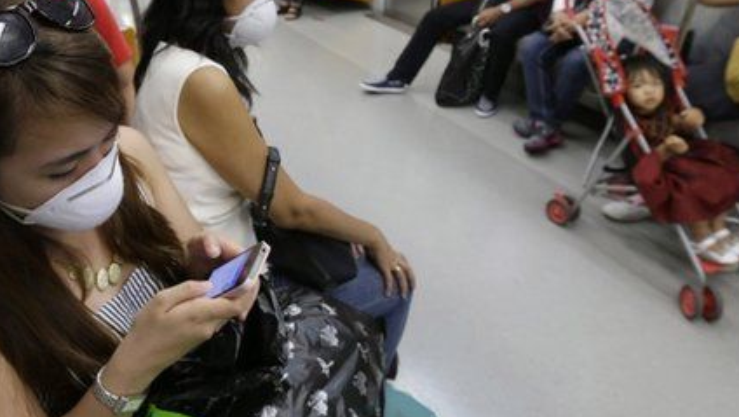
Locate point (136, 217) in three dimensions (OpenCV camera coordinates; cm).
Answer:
(-42, 1, 106)

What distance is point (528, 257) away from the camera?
2523 mm

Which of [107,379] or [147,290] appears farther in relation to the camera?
[147,290]

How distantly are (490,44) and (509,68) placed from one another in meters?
0.26

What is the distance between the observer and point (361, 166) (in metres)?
3.23

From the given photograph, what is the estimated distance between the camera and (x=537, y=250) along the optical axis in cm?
257

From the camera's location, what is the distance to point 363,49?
16.8 ft

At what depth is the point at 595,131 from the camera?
3626mm

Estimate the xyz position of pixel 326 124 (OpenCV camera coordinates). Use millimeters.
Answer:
(-275, -539, 3727)

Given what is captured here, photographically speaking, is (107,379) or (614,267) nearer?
(107,379)

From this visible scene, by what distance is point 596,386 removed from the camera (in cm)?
193

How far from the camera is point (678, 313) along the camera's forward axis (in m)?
2.23

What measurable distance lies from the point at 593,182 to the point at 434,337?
1123 mm

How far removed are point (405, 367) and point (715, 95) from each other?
1864 mm

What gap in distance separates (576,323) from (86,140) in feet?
6.07

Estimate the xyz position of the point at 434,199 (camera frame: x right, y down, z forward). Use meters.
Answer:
(0.32, -0.05, 2.93)

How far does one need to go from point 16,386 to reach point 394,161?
2.60m

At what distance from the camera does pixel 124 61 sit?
203 cm

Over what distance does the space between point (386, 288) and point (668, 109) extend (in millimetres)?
1737

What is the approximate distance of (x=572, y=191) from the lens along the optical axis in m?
3.01

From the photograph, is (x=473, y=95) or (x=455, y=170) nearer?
(x=455, y=170)

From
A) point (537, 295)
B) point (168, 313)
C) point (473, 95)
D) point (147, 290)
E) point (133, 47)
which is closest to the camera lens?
point (168, 313)

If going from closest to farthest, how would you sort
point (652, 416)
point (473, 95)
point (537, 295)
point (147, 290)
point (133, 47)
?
point (147, 290) < point (652, 416) < point (537, 295) < point (133, 47) < point (473, 95)
